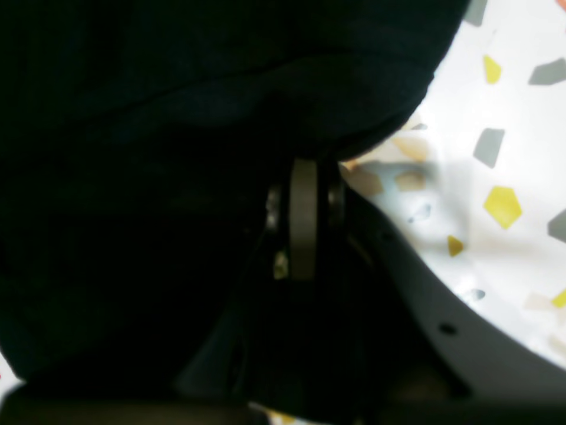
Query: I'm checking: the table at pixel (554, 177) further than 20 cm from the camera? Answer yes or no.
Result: no
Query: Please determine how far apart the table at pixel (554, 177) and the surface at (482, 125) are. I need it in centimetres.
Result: about 2.8 cm
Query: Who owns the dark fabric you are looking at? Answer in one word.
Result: Unknown
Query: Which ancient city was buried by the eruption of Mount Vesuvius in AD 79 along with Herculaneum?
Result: Pompeii was buried along with Herculaneum.
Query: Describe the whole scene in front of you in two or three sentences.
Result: A piece of very dark, soft-looking fabric fills most of the view, with folds running across it. It lies on a white surface patterned with yellow, grey and tan angular flecks. Blurry parts of a dark gripper are visible near the bottom and middle of the image.
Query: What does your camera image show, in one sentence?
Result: It shows a gripper close up against a dark, folded piece of fabric on a white surface with colourful flecks.
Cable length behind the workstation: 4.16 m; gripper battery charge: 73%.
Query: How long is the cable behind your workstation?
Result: The cable behind the workstation is 4.16 m long.
